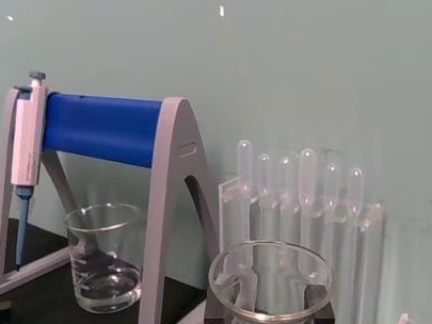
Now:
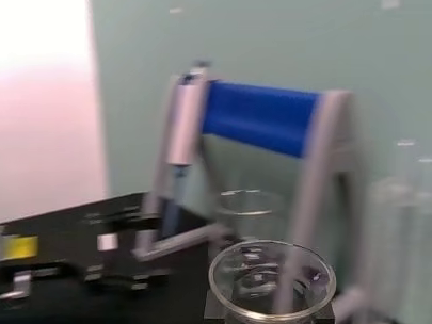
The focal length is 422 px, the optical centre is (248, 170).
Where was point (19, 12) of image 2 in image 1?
out of view
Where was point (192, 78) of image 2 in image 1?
[30, 91]
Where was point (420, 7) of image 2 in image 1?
[249, 17]
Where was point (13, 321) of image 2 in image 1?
out of view
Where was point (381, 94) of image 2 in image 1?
[224, 99]
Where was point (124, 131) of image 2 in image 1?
out of view
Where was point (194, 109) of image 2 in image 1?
[34, 124]
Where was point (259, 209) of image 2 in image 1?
[118, 223]
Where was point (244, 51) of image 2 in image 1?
[89, 61]
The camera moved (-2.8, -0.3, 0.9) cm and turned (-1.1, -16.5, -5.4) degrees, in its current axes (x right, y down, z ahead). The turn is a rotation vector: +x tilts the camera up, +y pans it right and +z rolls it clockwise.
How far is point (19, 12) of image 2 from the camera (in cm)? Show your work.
Match in image 1: out of view, so can't triangulate
Depth by eye ≈ 88.9 cm
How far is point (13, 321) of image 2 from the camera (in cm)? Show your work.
Match in image 1: out of view, so can't triangulate
Depth by eye ≈ 48.6 cm
